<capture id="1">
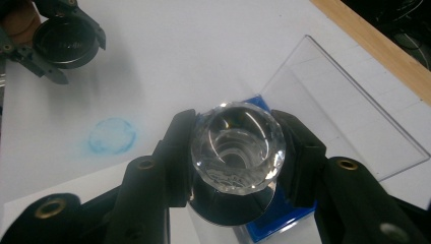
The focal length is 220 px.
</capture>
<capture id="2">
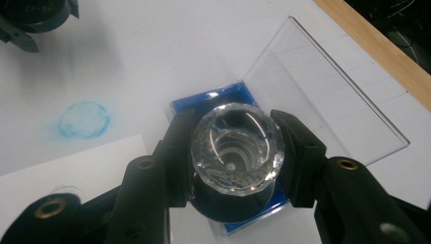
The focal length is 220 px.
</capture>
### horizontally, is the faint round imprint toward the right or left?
Left

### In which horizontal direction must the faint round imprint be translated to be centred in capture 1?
Right

